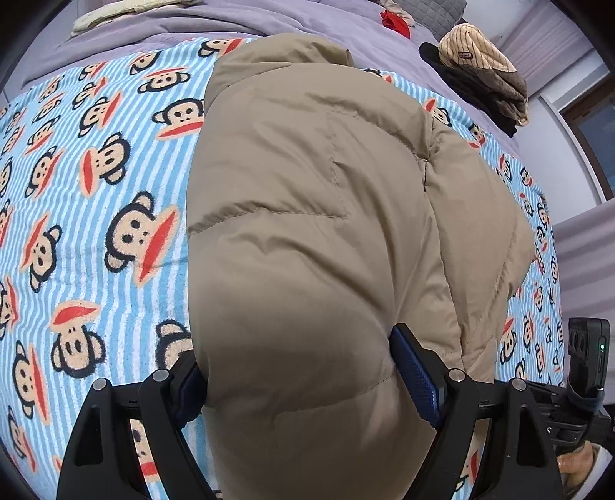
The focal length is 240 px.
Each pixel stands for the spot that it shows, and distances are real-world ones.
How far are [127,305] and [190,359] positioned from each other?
0.434 ft

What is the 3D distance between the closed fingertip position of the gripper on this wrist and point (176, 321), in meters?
0.115

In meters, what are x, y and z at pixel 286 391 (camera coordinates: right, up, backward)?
(-0.008, -0.047, -0.077)

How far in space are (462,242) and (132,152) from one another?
0.313 metres

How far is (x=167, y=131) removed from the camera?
7.95 inches

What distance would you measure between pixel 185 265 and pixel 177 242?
22mm

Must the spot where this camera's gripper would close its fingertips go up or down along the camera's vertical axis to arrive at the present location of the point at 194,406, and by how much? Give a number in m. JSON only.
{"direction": "down", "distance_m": 0.018}

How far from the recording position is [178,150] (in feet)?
0.664

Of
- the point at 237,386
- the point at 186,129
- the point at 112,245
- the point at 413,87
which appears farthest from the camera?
the point at 413,87

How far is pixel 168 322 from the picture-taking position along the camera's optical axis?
0.164m

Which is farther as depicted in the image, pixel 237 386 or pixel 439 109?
pixel 439 109

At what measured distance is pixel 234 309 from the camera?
0.075m

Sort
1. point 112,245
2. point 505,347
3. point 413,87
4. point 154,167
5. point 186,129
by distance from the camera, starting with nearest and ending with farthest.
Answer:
point 112,245 → point 154,167 → point 186,129 → point 505,347 → point 413,87

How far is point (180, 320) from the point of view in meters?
0.168

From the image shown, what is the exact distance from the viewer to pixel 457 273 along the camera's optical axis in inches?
5.25

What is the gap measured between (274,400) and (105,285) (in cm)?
19.0

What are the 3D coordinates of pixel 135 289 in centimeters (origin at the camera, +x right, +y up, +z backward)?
(-14.9, -2.3, -16.2)

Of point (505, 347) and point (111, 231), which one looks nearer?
point (111, 231)

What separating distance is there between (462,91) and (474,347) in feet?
2.477

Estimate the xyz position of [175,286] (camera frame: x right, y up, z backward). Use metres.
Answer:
(-0.111, -0.020, -0.173)

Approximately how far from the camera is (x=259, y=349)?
75 millimetres

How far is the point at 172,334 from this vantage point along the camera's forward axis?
0.528ft

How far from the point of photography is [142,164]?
0.602 feet

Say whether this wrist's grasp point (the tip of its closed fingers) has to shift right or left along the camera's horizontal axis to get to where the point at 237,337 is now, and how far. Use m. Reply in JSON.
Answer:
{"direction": "left", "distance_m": 0.024}

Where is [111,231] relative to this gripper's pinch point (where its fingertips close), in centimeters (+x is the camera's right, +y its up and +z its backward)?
(-18.1, 6.4, -2.9)

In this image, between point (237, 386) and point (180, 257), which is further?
point (180, 257)

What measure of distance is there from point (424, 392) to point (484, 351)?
114 mm
